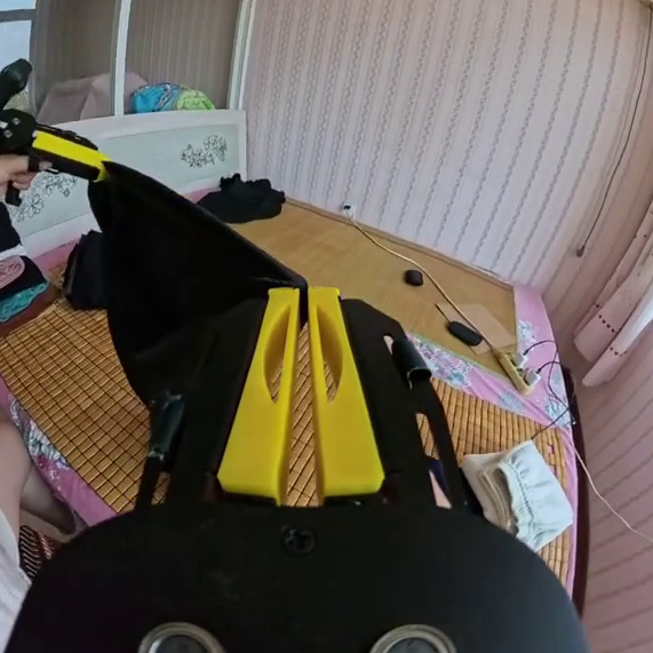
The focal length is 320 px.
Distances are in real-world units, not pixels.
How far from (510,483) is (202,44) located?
110.48 inches

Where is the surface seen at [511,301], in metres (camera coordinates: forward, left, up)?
(1.619, -1.026, 0.115)

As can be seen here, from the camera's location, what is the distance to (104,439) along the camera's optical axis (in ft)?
2.15

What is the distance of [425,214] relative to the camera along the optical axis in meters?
1.81

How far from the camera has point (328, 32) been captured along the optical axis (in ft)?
4.52

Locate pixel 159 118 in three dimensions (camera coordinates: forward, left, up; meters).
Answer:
(1.304, 0.867, 1.070)

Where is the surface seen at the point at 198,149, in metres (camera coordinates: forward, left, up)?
(1.615, 0.754, 1.037)

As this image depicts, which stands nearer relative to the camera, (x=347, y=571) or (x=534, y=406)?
(x=347, y=571)

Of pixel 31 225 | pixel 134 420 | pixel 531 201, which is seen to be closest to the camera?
pixel 134 420

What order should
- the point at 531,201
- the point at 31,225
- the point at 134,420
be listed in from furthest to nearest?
1. the point at 531,201
2. the point at 31,225
3. the point at 134,420

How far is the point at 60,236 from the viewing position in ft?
3.59

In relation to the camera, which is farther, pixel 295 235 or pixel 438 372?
pixel 295 235

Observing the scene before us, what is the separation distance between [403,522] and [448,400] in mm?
1041

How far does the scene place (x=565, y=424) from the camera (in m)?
1.00

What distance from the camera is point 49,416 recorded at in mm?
638

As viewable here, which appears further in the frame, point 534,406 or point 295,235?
point 295,235

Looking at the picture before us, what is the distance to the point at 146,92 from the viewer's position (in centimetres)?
140.3

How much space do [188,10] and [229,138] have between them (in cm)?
114.3

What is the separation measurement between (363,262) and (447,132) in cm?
89.6

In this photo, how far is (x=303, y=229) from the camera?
1.72 m

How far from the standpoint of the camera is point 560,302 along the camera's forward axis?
175.1 centimetres

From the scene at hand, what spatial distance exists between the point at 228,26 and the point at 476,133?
1.75 m

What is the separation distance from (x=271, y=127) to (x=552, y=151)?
5.703ft
